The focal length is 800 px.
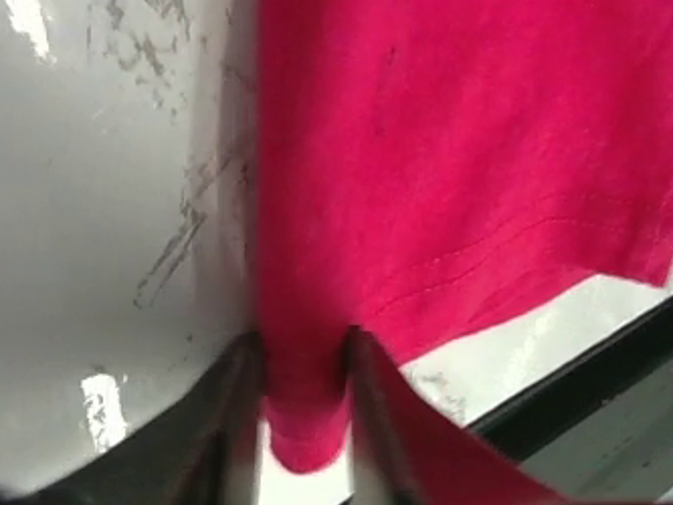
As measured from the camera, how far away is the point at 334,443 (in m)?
0.159

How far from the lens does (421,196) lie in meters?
0.153

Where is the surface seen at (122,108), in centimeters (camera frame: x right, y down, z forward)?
(-3.0, -2.0, 11.0)

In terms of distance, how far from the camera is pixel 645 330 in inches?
11.66

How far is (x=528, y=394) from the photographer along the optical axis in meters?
0.256

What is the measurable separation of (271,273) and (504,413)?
0.138m

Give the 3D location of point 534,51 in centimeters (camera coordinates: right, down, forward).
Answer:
(3.8, -3.9, 15.5)

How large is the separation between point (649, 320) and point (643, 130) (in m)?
0.130

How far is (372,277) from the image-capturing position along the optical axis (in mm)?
153

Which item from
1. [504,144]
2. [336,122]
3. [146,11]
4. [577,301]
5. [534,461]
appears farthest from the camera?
[534,461]

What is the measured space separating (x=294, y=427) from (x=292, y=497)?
0.046 m

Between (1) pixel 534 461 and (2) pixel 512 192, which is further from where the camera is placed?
(1) pixel 534 461

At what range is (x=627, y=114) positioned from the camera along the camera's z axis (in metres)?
0.183

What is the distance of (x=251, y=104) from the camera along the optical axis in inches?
4.89

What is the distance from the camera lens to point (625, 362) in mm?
294

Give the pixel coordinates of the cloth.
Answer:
(520, 29)

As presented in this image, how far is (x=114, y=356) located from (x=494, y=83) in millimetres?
86

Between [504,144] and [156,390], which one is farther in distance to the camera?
[504,144]
